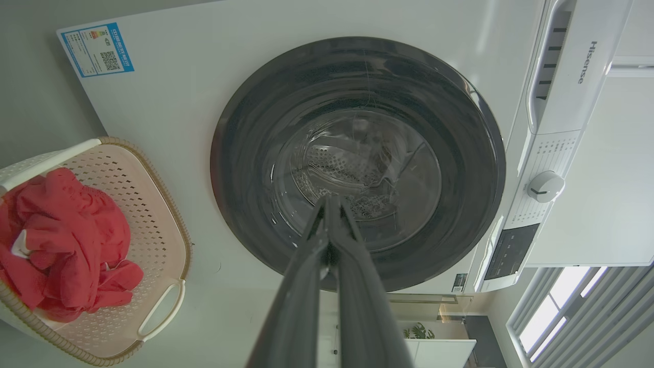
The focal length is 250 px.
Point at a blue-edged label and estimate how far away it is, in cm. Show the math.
Position in the image: (94, 42)
Edge pixels: (92, 26), (102, 74)
Size in the image = √((102 − 92)² + (74 − 26)²) = 49 px
True size ≈ 6.9 cm
Distance = focal length × true size / size in the image = 250 × 6.9 / 49 = 35.2 cm
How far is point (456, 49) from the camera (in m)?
0.33
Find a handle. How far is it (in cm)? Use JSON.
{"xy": [180, 282], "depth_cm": 47.1}
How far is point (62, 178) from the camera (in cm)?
34.8
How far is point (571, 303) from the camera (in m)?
1.60
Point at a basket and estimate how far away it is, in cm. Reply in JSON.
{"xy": [103, 336], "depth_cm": 36.6}
